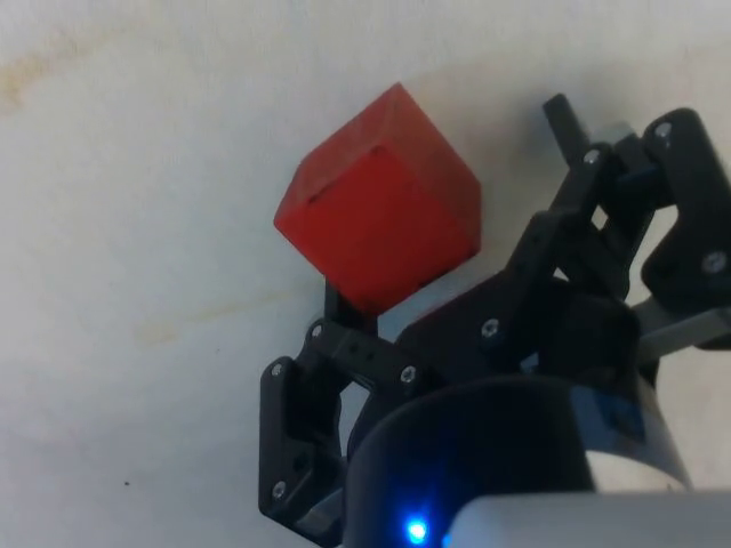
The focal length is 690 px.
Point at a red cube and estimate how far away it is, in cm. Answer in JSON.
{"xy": [378, 216], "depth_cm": 21.6}
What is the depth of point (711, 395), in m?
0.302
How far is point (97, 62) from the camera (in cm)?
25.0
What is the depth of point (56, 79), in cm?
25.7
